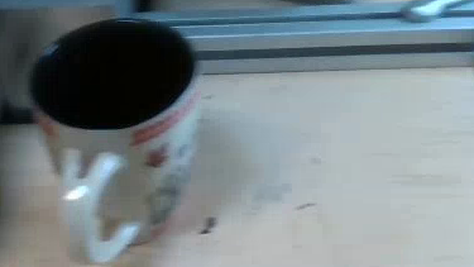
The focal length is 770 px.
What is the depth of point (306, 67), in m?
0.513
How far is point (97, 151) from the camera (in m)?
0.350
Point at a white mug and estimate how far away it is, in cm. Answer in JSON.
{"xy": [114, 85], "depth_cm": 41.7}
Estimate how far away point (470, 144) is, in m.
0.459
